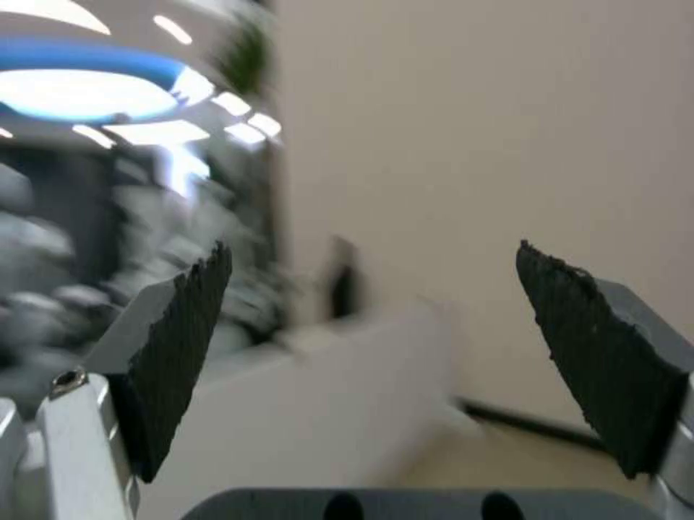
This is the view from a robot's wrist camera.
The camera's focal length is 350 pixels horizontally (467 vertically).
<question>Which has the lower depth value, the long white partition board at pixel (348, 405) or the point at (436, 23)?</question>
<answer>the long white partition board at pixel (348, 405)</answer>
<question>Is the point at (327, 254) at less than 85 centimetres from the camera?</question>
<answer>no</answer>
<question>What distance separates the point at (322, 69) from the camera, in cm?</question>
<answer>202.0 centimetres</answer>
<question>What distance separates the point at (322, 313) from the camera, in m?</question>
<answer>2.185 metres</answer>
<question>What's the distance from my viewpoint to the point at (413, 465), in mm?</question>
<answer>1243 millimetres</answer>
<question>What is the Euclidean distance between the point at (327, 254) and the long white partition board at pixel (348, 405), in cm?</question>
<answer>111.0 centimetres</answer>
